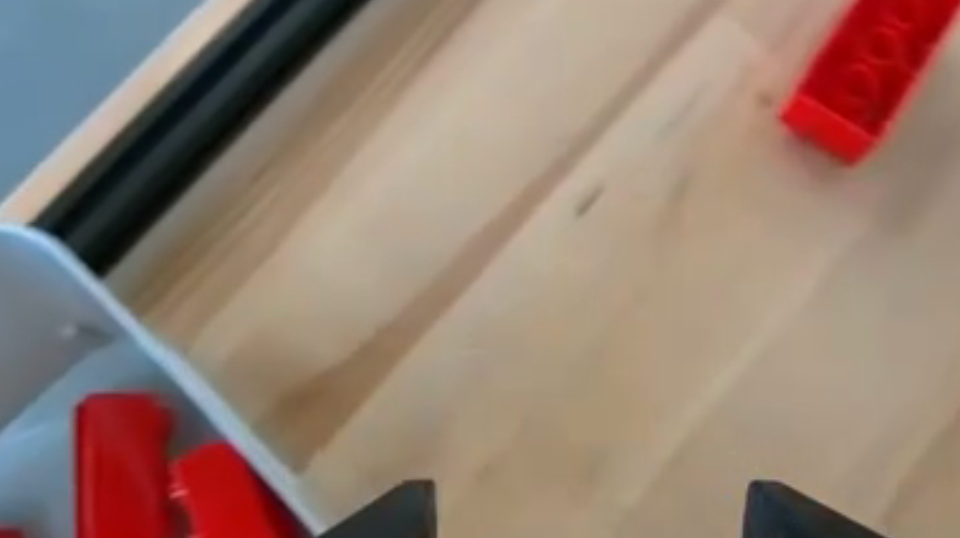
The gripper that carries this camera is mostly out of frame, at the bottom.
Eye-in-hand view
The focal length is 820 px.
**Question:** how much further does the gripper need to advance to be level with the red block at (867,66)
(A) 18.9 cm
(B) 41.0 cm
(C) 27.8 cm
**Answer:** (A) 18.9 cm

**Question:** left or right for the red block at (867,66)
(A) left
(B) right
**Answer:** (B) right

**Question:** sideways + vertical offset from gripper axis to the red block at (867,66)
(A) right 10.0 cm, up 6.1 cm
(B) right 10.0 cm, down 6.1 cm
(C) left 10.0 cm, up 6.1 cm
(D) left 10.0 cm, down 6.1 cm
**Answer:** (A) right 10.0 cm, up 6.1 cm

